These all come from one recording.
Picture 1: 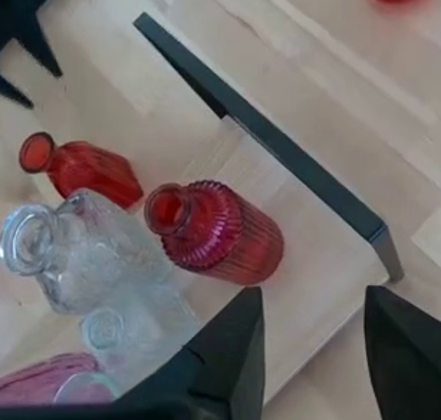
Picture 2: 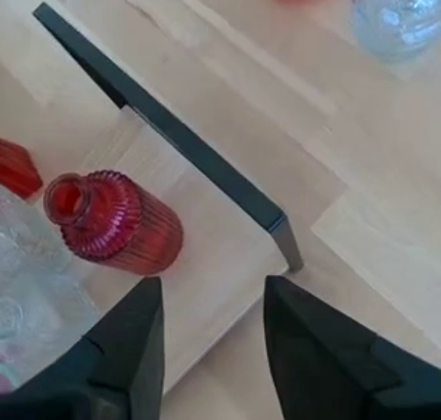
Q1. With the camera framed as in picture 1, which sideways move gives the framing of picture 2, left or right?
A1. right

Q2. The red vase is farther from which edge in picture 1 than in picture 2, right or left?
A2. left

